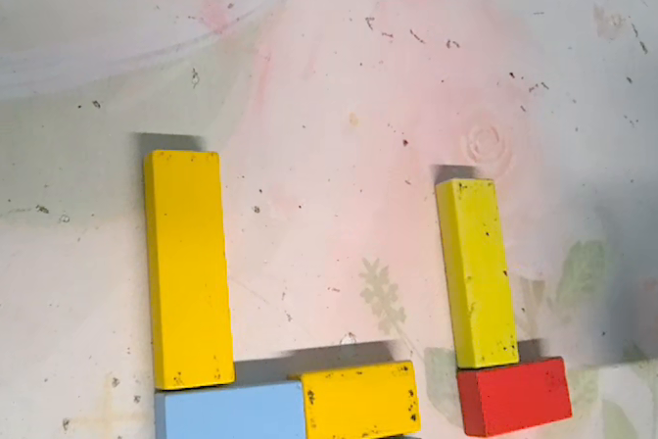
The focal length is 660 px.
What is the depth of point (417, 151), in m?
0.343
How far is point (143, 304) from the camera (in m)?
0.268
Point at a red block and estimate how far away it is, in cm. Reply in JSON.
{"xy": [512, 397], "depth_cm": 32.0}
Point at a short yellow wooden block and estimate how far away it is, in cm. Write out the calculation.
Pixel: (192, 340)
Endpoints: (149, 271), (225, 267)
Size in the image = sqrt((225 - 149)**2 + (271 - 267)**2) = 76 px
Real size ~ 3.0 cm
Depth = focal length * real size / size in the image = 660 * 3.0 / 76 = 26.1 cm
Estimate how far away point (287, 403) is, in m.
0.270
